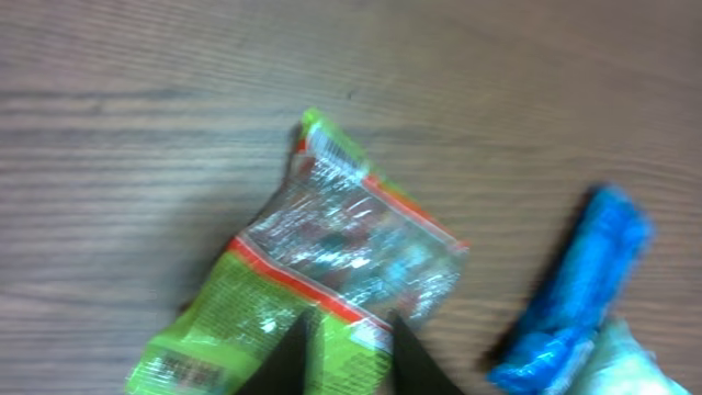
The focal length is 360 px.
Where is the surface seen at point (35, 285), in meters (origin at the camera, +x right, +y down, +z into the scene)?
(-0.170, 0.049, 0.192)

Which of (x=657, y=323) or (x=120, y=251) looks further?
(x=657, y=323)

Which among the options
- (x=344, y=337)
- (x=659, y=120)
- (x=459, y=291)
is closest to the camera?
(x=344, y=337)

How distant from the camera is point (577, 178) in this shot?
310 mm

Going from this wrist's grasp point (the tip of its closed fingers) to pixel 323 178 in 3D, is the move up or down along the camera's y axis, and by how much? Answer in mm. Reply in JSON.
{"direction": "up", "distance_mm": 45}

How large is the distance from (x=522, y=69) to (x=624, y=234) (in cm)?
15.9

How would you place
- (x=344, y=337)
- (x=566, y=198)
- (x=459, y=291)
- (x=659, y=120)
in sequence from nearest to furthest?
(x=344, y=337) < (x=459, y=291) < (x=566, y=198) < (x=659, y=120)

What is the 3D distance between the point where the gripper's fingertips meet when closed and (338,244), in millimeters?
104

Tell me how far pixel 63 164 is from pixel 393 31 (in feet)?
0.76

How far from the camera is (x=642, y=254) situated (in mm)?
326

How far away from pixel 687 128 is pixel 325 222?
0.40 m

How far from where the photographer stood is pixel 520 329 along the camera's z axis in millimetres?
276

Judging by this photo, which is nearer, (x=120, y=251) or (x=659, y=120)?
(x=120, y=251)

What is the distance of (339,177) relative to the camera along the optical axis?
8.08 inches

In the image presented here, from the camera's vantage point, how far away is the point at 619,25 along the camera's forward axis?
0.34 meters

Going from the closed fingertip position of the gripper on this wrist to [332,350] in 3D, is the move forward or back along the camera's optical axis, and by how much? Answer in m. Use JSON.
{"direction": "forward", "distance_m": 0.093}

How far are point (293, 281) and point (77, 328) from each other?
126mm

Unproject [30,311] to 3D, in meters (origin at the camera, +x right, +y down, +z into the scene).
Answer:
(-0.171, 0.062, 0.190)

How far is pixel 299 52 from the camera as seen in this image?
0.24 meters

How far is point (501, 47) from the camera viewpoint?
0.29 metres

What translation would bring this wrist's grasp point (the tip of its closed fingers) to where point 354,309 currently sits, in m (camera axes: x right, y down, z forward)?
(0.004, 0.028, 0.101)

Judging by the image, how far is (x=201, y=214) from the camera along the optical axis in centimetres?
21.8

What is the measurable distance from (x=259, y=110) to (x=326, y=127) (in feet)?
0.15

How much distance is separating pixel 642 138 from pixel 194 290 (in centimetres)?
41.0

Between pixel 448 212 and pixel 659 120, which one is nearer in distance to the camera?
pixel 448 212

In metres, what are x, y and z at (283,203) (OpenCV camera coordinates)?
(-0.036, 0.004, 0.198)

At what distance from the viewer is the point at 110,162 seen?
20.5 cm
